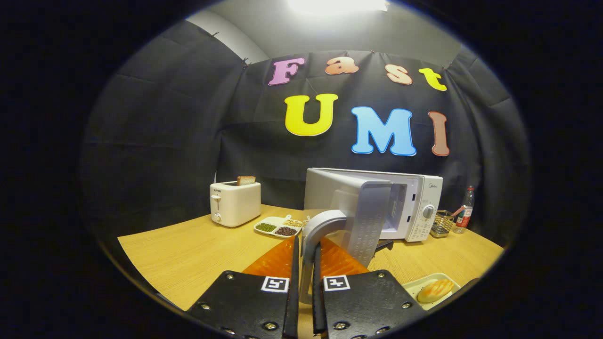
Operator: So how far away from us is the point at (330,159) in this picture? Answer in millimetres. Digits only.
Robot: 782
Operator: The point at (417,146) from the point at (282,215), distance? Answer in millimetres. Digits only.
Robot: 780
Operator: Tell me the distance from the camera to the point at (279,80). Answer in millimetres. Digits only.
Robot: 883
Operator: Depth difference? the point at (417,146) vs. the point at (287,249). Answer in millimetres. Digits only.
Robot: 523
